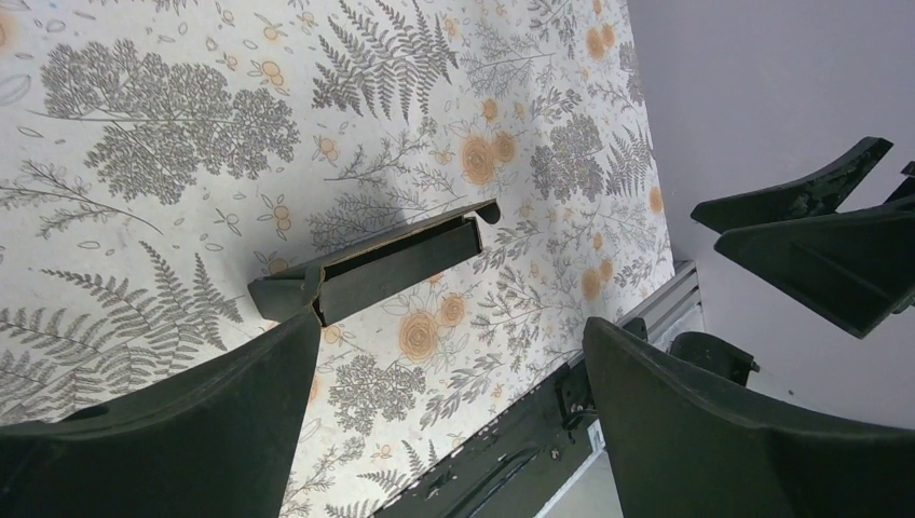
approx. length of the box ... 14.7 centimetres
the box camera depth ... 24.5 centimetres
